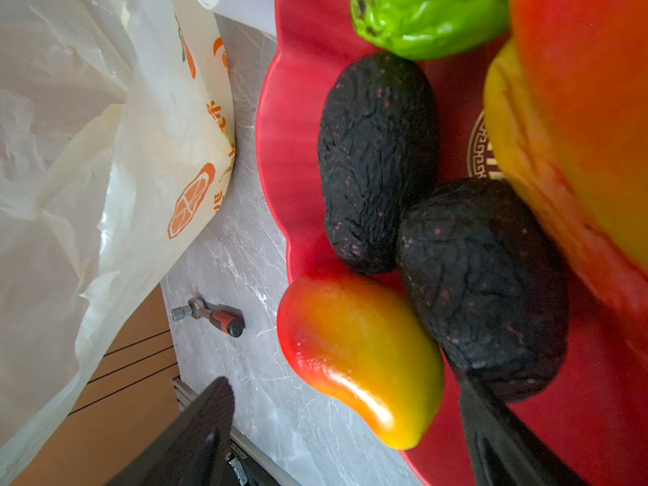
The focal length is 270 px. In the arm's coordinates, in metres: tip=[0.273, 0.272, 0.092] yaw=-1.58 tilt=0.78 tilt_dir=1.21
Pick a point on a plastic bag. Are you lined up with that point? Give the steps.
Plastic bag: at (56, 135)
Where the gripper would land if lowered vertically: (352, 386)
Offset right in the image ≈ -0.391 m
Offset up in the image ≈ 0.104 m
Image right, in the arm's axes = (cos(yaw), sin(yaw)) = (cos(-1.58), sin(-1.58)) = (-0.009, -1.000)
Image up, in the arm's axes = (-sin(yaw), cos(yaw)) = (1.000, -0.009)
Move = offset right × image right + offset up × image up = -0.391 × (-0.009, -1.000) + 0.104 × (1.000, -0.009) = (0.108, 0.390) m
New position = tip + move = (0.273, 0.272) + (0.108, 0.390) = (0.381, 0.662) m
Length of the move = √(0.108² + 0.390²) = 0.405 m
Lined up (within 0.02 m)? 0.405 ≥ 0.02, so no
